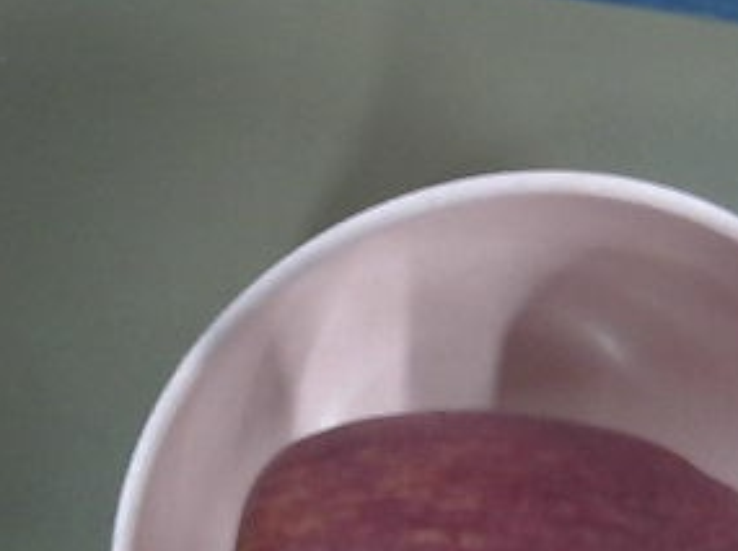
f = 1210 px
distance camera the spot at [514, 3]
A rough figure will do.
21 cm

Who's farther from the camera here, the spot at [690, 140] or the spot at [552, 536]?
the spot at [690, 140]

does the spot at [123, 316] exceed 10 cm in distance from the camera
yes

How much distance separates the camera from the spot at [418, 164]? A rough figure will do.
22 cm

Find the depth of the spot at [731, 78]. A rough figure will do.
22 cm

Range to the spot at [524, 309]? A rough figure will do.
22 cm

